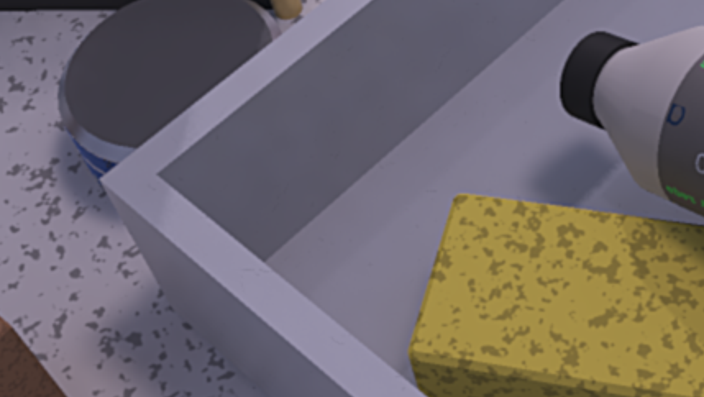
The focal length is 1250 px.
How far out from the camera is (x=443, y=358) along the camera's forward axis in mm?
361

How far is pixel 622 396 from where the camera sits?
1.133 ft

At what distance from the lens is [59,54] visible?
0.524 metres

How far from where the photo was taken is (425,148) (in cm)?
45.7

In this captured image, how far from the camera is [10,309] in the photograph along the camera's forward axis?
0.451m

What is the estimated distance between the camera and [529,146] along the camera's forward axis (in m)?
0.449

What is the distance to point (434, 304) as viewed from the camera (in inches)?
14.62

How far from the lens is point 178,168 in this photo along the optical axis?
38.2 centimetres

